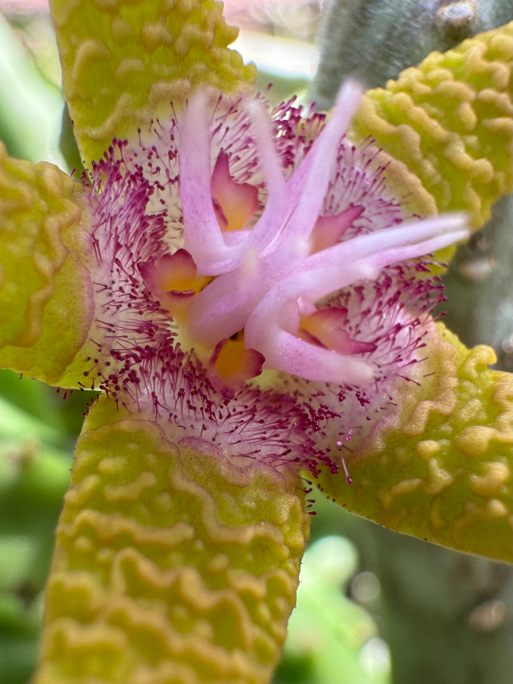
Prompt: how wide would u say the hairy flower disc is
A rough figure will do.
Response: 1 cm.

Prompt: From where this photo was taken, how far away is the hairy flower disc? A rough figure will do.
Response: 3 cm.

